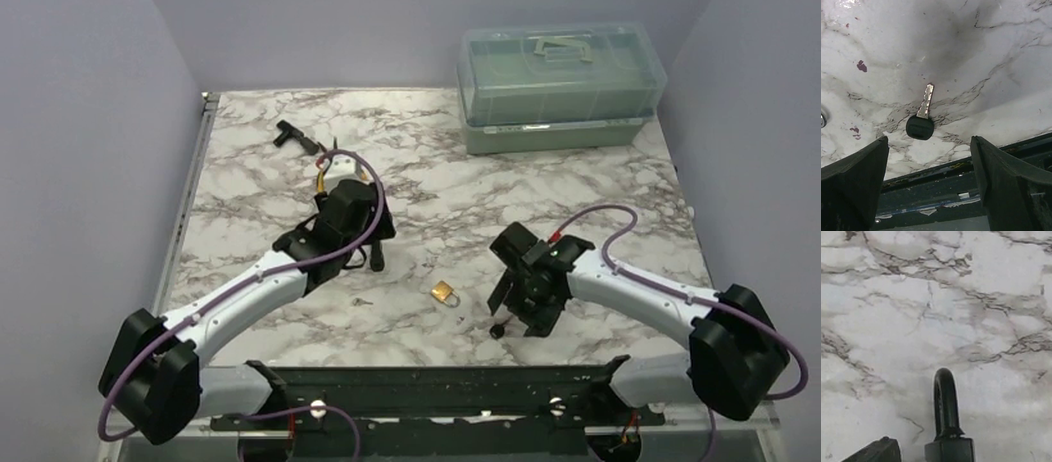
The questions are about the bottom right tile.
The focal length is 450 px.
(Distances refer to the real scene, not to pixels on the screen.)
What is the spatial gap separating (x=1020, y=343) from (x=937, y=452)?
0.336 ft

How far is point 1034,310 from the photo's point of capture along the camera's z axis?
0.967ft

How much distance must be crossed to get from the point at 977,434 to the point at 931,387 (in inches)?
1.57

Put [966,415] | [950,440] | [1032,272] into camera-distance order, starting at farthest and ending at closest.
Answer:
[1032,272] → [966,415] → [950,440]

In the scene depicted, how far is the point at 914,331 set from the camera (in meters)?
0.283

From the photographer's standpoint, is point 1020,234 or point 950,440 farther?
point 1020,234

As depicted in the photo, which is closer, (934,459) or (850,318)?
(934,459)

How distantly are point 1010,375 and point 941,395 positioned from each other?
0.062m

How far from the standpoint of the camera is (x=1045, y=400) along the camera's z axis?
0.285 metres

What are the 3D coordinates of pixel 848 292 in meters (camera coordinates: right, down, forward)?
(-0.050, -0.031, 0.283)

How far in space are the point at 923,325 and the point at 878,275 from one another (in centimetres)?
4.0

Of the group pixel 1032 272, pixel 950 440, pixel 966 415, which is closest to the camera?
pixel 950 440

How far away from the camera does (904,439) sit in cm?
27.0

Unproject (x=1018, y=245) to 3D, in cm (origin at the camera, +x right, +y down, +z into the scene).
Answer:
(5.4, -6.7, 30.2)

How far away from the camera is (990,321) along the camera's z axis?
290 millimetres

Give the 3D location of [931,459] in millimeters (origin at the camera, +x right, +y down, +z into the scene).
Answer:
(-2, 60, 239)

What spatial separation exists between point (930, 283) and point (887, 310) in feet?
0.105

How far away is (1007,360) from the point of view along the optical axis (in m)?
0.286

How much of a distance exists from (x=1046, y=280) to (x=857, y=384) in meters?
0.139

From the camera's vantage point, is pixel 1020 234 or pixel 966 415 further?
pixel 1020 234

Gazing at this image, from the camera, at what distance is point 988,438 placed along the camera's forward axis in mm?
276

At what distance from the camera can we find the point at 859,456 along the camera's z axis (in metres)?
0.127

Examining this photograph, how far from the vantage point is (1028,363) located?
288mm
